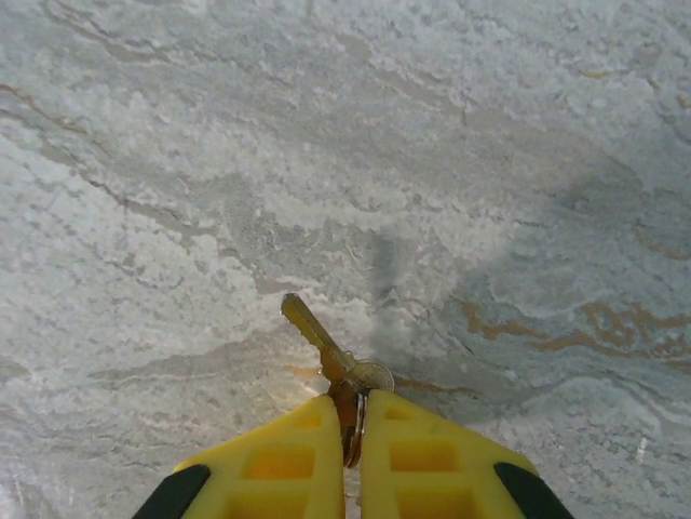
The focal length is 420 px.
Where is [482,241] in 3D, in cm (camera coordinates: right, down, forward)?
(2.9, -0.4, 9.0)

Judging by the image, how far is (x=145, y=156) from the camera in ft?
0.297

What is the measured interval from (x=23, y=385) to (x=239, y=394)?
0.166 ft

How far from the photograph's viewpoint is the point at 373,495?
57mm

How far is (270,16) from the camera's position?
0.086 m

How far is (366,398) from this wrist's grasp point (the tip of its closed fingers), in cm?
0.8

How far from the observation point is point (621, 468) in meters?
0.094

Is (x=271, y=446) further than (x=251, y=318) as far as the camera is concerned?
No

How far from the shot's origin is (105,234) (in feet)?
0.304

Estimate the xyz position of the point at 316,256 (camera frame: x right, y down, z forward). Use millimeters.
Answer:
(-7, 0, 91)

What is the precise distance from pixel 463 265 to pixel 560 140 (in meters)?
0.033

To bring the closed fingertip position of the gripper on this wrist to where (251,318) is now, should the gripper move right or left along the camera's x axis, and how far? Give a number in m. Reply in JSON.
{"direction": "left", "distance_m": 0.022}

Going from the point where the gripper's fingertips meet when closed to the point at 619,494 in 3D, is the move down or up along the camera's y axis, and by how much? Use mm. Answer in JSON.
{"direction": "down", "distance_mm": 18}

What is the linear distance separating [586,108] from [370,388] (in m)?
0.075

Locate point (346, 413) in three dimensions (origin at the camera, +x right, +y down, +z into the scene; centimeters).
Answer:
(0.0, 3.3, 8.9)

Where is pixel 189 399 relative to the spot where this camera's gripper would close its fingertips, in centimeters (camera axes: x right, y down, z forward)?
(-3.7, -0.4, 0.2)

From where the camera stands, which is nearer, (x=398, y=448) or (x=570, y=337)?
(x=398, y=448)

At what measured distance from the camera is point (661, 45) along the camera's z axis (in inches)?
3.32

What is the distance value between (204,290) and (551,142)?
81mm

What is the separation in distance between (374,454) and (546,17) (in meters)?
0.090

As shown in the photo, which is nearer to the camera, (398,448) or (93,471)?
(398,448)

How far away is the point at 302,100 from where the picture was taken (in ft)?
0.289

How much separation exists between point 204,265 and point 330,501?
5.6 centimetres

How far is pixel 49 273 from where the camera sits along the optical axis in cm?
9.4

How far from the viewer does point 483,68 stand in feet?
0.283
